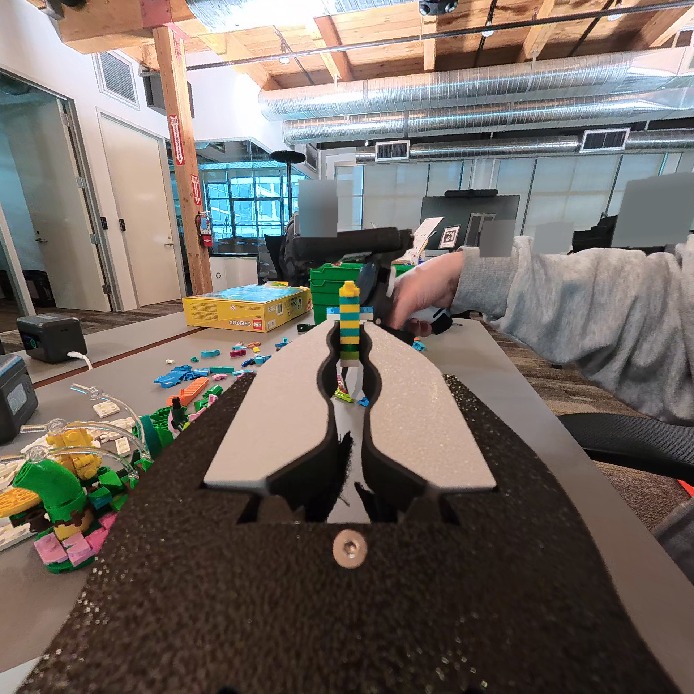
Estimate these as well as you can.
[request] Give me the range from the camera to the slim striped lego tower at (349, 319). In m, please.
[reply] Estimated at 0.118 m.
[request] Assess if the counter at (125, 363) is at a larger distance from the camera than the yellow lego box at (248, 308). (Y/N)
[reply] N
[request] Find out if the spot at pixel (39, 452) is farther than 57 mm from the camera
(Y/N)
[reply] Y
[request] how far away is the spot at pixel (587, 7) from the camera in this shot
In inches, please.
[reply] The camera is 125.8 in from the spot at pixel (587, 7).
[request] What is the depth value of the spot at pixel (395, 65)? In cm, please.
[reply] 427.1 cm or so.
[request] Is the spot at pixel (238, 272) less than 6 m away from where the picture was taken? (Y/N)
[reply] Y
